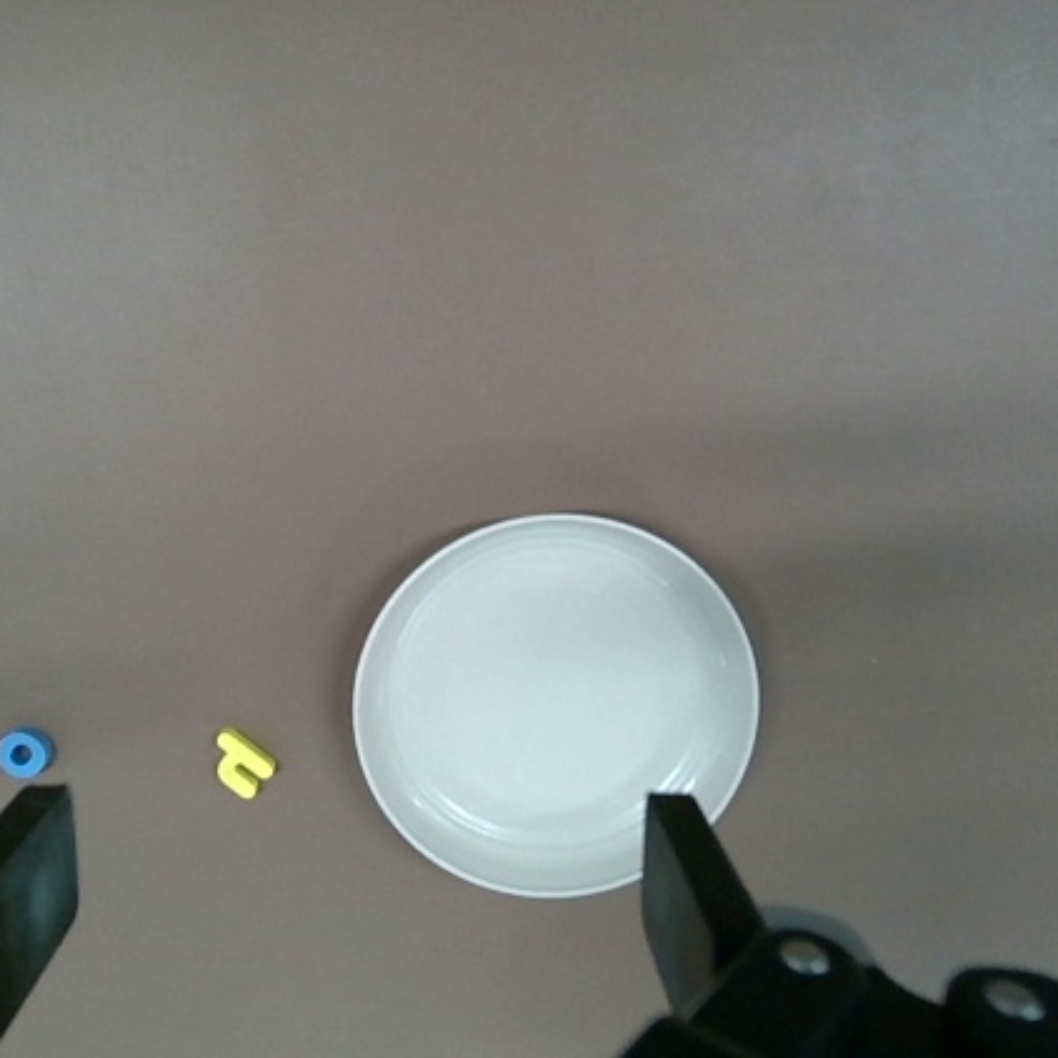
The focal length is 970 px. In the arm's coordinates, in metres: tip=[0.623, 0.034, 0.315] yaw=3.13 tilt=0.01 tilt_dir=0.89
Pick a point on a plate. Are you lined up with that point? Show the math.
Plate: at (556, 671)
Spot straight below the gripper: (408, 502)
Gap right in the picture ≈ 0.073 m
Gap up in the picture ≈ -0.088 m
Picture right, in the arm's axes = (cos(yaw), sin(yaw)) = (cos(3.13), sin(3.13)) = (-1.000, 0.012)
Picture up, in the arm's axes = (-sin(yaw), cos(yaw)) = (-0.012, -1.000)
Move = gap right × picture right + gap up × picture up = 0.073 × (-1.000, 0.012) + (-0.088) × (-0.012, -1.000) = (-0.072, 0.089) m
New position = tip + move = (0.623, 0.034) + (-0.072, 0.089) = (0.551, 0.123) m
Length of the move = √((-0.072)² + 0.089²) = 0.114 m
Lined up (within 0.02 m)? 0.114 ≥ 0.02, so no
